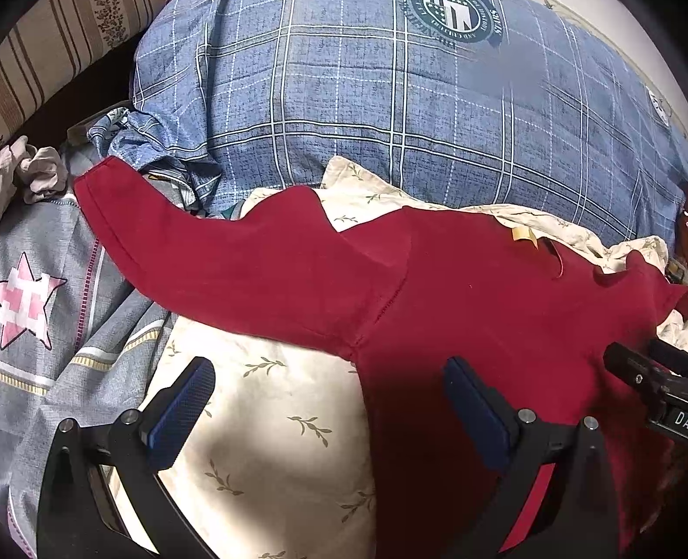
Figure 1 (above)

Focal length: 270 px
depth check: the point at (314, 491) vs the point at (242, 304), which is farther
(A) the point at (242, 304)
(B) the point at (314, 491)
A
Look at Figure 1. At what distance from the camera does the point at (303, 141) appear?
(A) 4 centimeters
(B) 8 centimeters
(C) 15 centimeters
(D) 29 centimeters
D
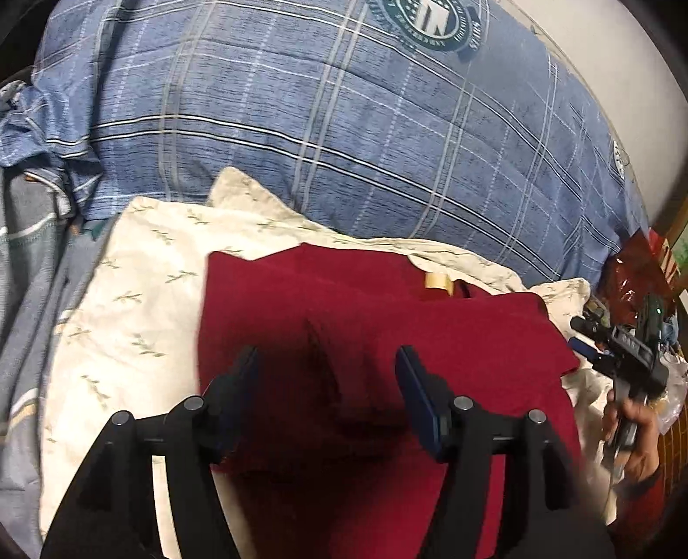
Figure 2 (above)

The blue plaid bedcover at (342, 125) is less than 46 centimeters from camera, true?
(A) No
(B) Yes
B
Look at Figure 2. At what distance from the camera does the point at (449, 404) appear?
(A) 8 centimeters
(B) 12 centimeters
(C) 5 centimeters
A
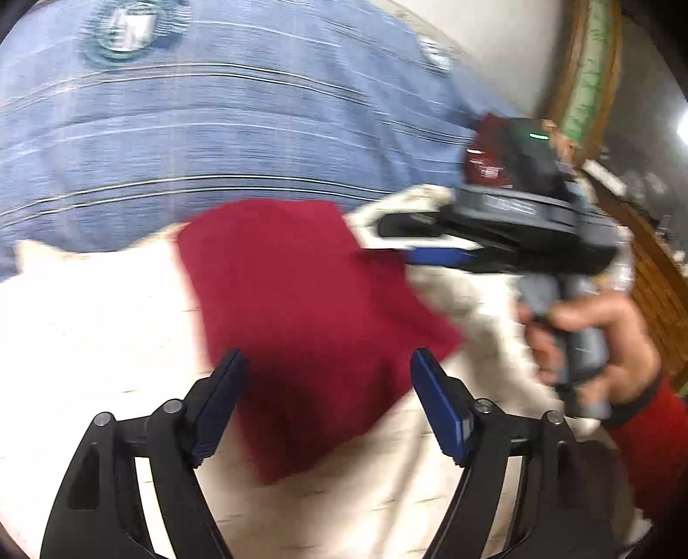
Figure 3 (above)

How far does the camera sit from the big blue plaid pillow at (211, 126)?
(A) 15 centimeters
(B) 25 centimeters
B
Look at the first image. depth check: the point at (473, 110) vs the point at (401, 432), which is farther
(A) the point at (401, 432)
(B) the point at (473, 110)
B
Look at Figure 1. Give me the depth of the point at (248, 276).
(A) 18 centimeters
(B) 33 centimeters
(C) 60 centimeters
A
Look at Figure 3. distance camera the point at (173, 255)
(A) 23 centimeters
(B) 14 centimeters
A
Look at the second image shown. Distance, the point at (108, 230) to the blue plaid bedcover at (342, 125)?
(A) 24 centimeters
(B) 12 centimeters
A
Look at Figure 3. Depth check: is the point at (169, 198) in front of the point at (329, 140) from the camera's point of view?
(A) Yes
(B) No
A
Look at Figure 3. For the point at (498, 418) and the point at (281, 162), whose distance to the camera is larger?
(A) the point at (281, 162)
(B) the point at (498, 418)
A
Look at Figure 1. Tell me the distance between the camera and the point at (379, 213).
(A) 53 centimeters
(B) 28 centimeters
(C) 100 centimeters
B
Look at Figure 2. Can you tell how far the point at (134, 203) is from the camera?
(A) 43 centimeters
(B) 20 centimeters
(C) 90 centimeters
B
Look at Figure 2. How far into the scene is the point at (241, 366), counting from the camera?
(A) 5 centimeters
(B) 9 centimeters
B
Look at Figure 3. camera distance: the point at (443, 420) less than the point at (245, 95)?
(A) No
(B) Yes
B
